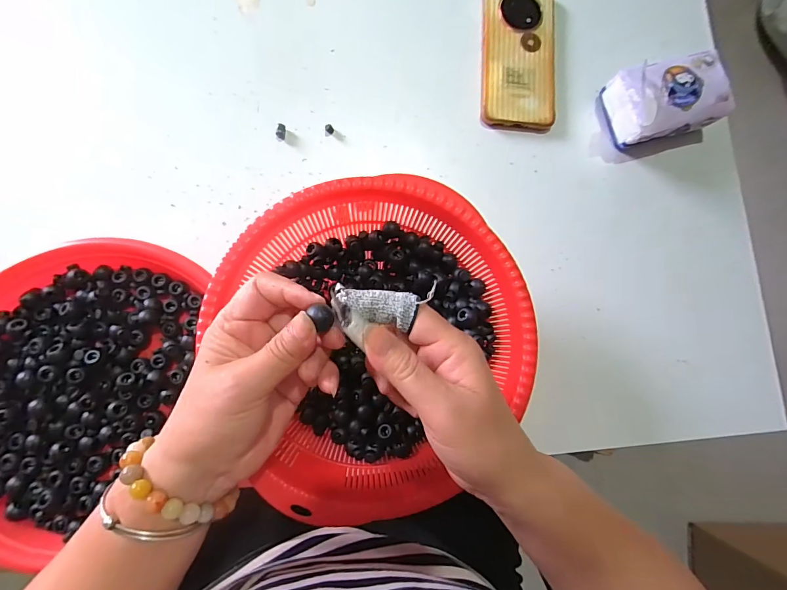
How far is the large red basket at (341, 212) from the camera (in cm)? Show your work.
Edges: (365, 177), (365, 523)
Physical span ≈ 28.5 cm
Apparent span = 523 - 177 = 346 px
Focal length ≈ 380 px
Depth = focal length × physical span / apparent span = 380 × 28.5 / 346 = 31.3 cm
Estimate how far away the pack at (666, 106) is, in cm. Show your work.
Edges: (604, 114), (729, 81)
Physical span ≈ 13.3 cm
Apparent span = √((729 - 604)² + (114 - 81)²) = 129 px
Depth = focal length × physical span / apparent span = 380 × 13.3 / 129 = 39.2 cm
